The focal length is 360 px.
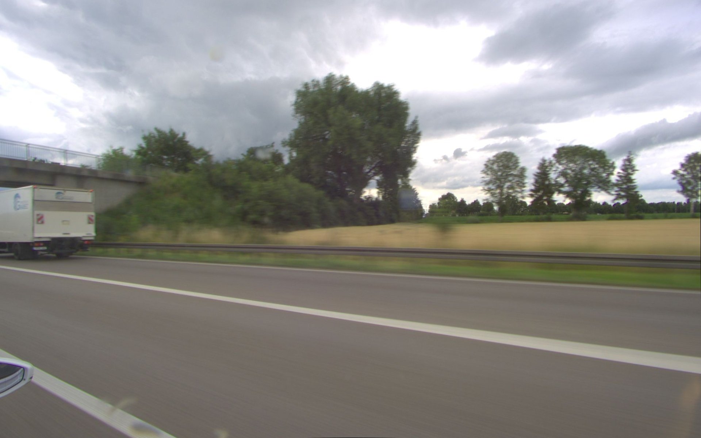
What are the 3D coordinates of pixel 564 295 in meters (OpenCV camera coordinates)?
(4.67, 1.46, 7.81)

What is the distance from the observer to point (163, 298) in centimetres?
765

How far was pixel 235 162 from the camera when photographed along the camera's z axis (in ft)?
147

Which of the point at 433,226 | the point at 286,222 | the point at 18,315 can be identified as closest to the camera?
the point at 18,315

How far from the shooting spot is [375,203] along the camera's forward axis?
7022 cm

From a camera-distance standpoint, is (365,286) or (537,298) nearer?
(537,298)

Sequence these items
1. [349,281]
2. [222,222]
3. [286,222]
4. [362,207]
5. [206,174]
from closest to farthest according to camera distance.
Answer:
[349,281] → [222,222] → [286,222] → [206,174] → [362,207]

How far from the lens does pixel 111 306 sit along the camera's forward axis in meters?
6.79

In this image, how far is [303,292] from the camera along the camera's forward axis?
26.9 ft

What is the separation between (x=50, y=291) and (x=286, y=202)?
27.9 meters

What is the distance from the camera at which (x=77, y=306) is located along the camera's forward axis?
22.5 feet

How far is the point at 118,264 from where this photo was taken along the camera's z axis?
48.9 ft

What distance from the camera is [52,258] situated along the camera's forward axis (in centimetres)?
1801

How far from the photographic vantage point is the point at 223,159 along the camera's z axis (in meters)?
40.7

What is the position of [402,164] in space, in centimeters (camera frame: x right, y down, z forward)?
(967, -1121, 6779)

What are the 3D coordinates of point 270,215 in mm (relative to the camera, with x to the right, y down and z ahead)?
(-7618, -924, 34012)

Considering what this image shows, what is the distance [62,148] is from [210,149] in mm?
14651

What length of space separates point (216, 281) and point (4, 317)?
4.40 metres

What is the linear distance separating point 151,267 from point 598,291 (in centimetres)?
1425

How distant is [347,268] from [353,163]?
172 ft

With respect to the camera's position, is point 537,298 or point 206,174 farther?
point 206,174

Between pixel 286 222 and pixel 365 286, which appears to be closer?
pixel 365 286

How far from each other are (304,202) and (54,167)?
21538 mm
